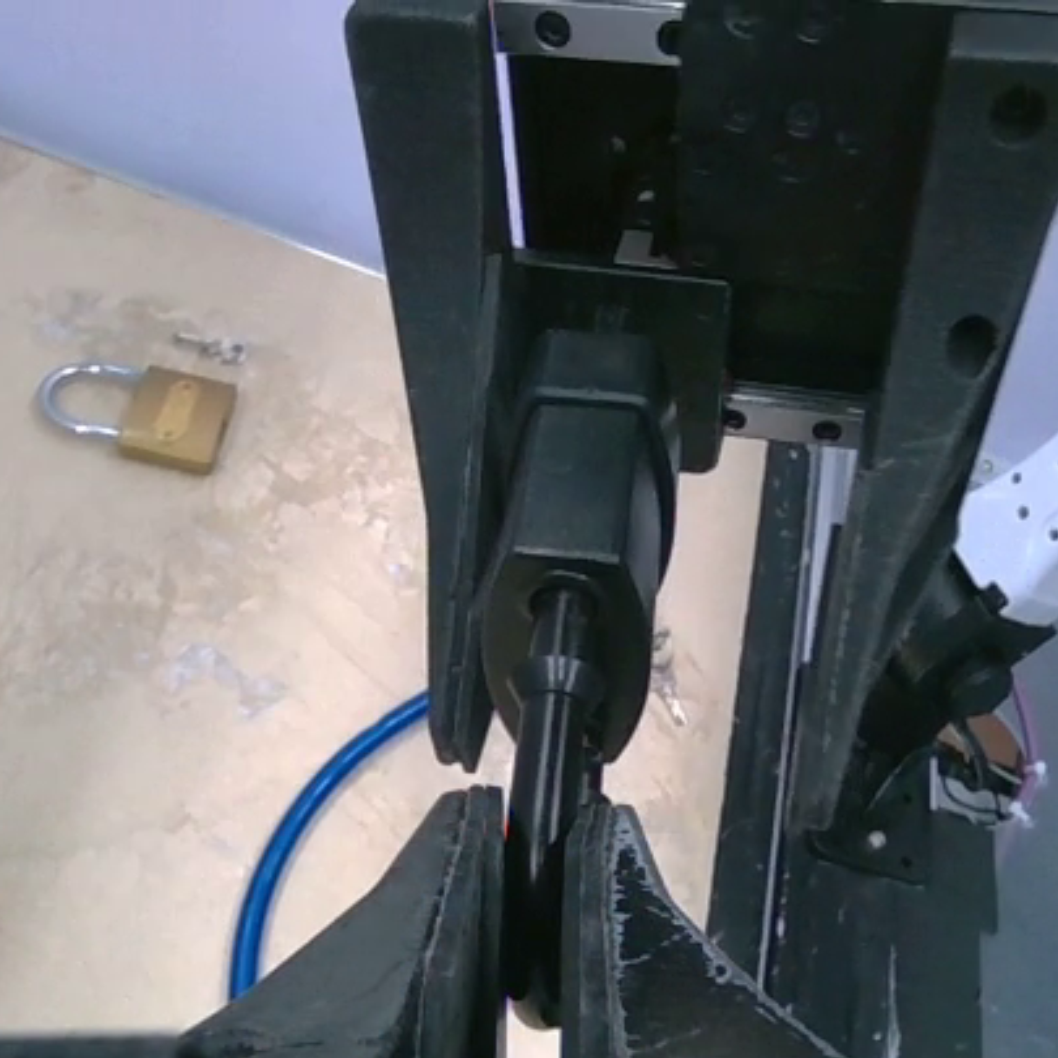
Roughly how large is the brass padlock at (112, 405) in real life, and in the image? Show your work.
Real span ~ 10.7 cm
Endpoints: (38, 389), (224, 430)
Span in pixels = sqrt((224 - 38)**2 + (430 - 389)**2) = 190 px
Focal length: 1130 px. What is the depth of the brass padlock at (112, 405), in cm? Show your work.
Distance from the camera = focal length * real span / span in pixels = 1130 * 10.7 / 190 = 63.6 cm
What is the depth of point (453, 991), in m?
0.081
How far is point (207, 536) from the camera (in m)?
0.612
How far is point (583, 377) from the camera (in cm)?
17.4
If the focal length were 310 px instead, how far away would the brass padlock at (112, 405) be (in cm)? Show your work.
Distance from the camera = focal length * real span / span in pixels = 310 * 10.7 / 190 = 17.5 cm
